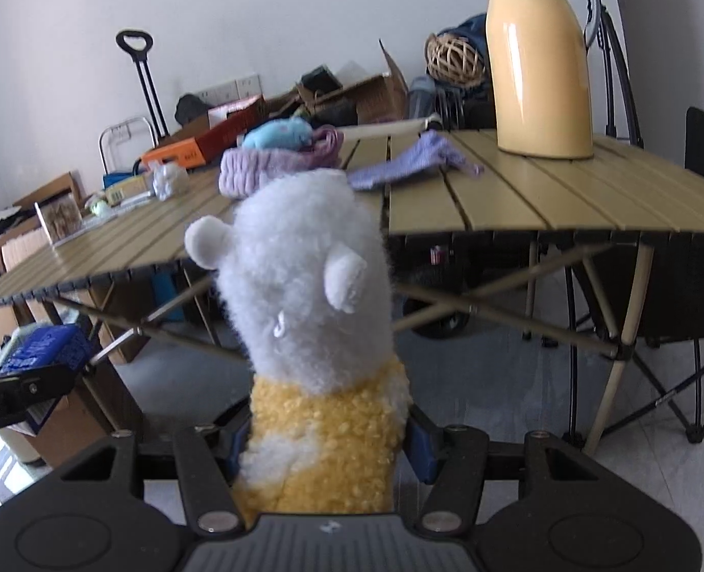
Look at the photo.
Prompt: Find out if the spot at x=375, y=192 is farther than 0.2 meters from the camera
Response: Yes.

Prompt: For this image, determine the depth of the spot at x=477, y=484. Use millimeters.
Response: 66 millimeters.

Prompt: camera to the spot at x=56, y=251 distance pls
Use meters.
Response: 0.504 meters.

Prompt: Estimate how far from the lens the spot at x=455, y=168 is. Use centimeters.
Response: 41.1 centimeters.

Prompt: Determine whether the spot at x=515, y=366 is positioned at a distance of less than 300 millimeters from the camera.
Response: No.

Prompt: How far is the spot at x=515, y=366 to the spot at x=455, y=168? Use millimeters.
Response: 569 millimeters.

